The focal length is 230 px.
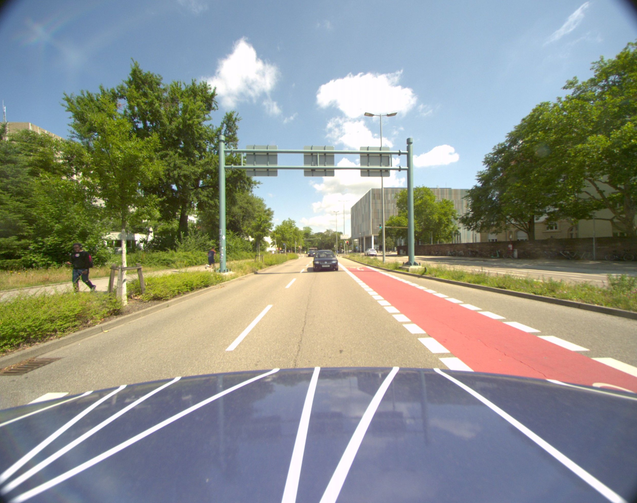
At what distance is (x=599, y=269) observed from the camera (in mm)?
16859

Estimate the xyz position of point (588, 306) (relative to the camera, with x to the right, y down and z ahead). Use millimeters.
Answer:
(5872, 1195, 5090)

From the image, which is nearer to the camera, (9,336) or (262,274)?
(9,336)

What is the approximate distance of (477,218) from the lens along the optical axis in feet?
104

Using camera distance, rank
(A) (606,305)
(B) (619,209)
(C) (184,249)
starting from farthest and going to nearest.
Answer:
(B) (619,209) → (C) (184,249) → (A) (606,305)

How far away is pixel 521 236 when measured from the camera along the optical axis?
1770 inches

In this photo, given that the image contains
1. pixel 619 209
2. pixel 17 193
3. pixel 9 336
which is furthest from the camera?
pixel 619 209

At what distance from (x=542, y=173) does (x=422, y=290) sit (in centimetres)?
2380

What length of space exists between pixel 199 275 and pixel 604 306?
12.2 meters

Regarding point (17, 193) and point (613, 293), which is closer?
point (613, 293)

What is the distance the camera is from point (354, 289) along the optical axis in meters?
9.34

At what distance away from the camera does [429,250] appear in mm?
47154

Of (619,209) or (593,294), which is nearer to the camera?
(593,294)

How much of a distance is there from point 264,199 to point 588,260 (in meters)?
53.6

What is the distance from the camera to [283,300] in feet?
25.4

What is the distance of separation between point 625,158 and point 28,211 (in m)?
36.2

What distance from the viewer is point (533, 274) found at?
14.5 metres

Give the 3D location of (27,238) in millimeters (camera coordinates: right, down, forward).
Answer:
(-15880, -681, 12591)

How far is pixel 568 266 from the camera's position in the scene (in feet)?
62.4

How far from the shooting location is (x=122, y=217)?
6185 mm

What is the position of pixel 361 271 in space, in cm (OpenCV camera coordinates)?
(287, 137, 1560)

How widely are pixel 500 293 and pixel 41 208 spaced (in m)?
20.8

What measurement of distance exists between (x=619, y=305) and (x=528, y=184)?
25.3 m
